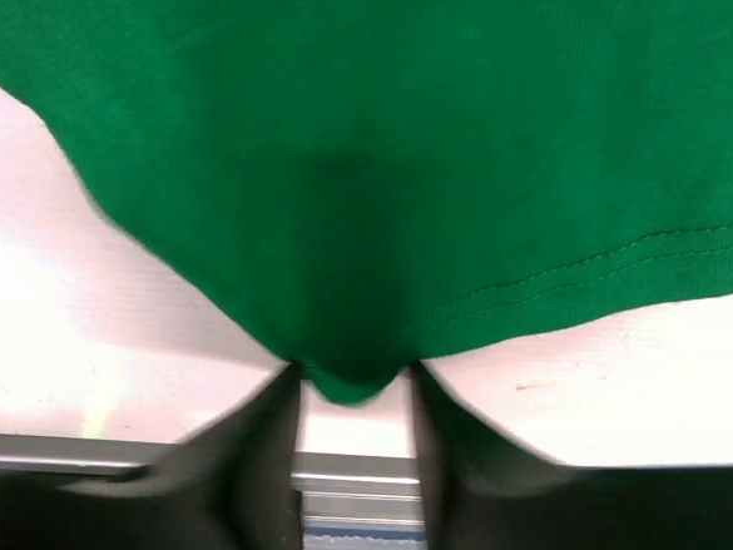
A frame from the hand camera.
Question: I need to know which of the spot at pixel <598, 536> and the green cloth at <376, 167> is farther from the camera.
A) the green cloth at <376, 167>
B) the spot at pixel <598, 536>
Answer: A)

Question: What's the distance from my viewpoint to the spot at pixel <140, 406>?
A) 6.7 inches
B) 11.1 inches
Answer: A)

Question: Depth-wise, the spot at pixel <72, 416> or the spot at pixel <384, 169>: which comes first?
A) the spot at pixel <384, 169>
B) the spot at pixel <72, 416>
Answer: A)

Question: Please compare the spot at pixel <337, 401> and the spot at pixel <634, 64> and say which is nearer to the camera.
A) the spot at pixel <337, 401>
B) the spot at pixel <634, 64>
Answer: B)

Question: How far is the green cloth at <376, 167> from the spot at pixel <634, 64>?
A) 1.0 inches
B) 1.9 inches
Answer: B)

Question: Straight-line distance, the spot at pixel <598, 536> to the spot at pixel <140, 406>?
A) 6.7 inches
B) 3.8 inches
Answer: A)

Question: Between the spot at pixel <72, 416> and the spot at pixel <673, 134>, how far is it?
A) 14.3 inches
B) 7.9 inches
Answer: B)

